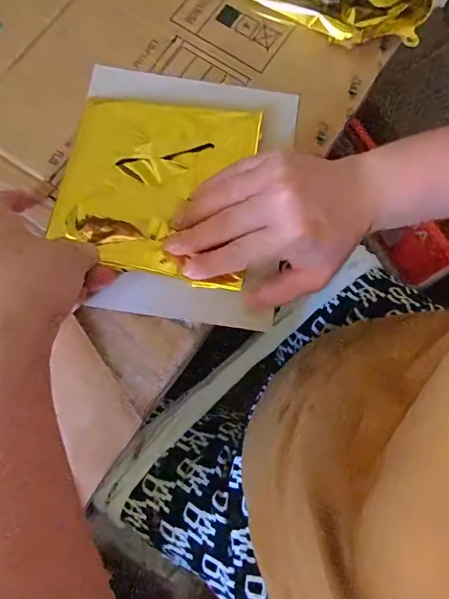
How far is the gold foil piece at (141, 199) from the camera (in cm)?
30.6
